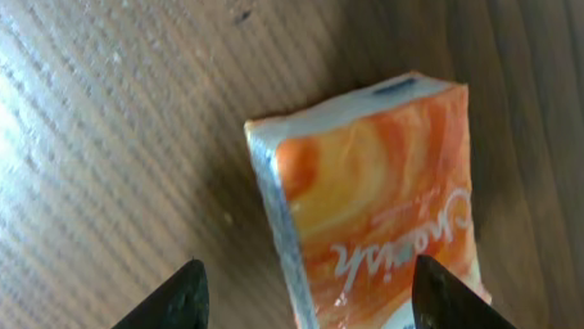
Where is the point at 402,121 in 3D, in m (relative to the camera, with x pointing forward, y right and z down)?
(0.092, 0.025, -0.010)

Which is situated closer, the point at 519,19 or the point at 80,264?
the point at 80,264

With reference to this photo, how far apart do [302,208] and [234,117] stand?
0.116 feet

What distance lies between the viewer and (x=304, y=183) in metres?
0.088

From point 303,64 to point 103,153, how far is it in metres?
0.056

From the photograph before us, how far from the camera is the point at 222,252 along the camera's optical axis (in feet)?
0.395

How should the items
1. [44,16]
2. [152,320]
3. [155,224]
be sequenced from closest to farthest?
1. [152,320]
2. [44,16]
3. [155,224]

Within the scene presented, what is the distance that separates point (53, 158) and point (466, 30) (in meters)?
0.120

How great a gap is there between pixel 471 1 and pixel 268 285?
0.106 m

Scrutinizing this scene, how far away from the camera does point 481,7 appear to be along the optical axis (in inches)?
4.89

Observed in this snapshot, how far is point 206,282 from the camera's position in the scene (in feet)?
0.315

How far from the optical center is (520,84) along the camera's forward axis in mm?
136

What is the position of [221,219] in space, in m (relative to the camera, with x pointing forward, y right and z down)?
(0.117, -0.019, 0.015)

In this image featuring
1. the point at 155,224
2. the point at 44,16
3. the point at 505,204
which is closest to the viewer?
the point at 44,16

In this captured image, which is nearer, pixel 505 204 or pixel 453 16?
pixel 453 16

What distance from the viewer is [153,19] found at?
0.098 metres

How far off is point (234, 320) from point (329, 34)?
0.088 meters

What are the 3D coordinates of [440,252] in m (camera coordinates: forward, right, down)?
(0.106, 0.038, 0.022)

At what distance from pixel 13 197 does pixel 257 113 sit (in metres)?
0.062

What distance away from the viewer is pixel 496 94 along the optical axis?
0.135m

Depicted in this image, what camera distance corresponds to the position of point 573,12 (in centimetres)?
13.6

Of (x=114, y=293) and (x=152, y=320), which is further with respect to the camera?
(x=114, y=293)

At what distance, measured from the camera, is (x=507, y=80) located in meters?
0.135
